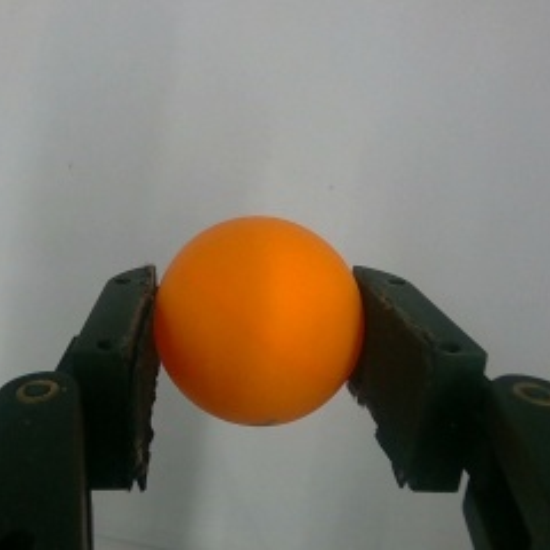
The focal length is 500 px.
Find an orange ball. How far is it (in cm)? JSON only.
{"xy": [260, 305], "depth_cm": 7.4}
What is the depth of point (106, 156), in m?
0.251
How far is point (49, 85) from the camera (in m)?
0.259
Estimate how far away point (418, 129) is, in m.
0.229
